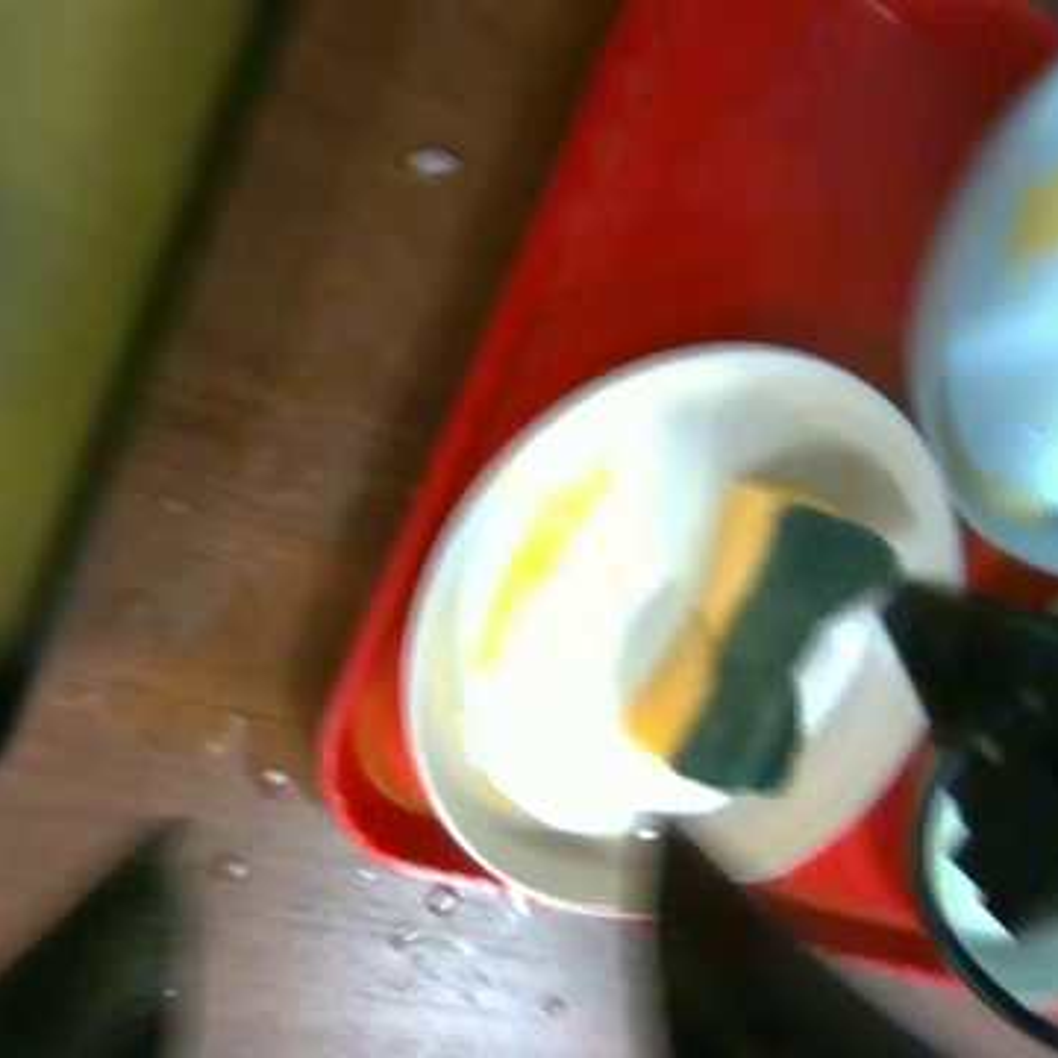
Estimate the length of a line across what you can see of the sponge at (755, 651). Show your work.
Physical size ≈ 8.9 cm
Opposite edges: (693, 777), (827, 509)
Apparent size = sqrt((827 - 693)^2 + (777 - 509)^2) = 300 px
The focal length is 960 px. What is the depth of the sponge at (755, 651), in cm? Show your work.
Distance from the camera = focal length * physical size / apparent size = 960 * 8.9 / 300 = 28.5 cm
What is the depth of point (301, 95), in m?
0.239
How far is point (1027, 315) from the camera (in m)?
0.302
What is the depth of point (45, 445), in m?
0.244
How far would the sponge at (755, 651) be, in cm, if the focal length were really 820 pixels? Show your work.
Distance from the camera = focal length * physical size / apparent size = 820 * 8.9 / 300 = 24.3 cm
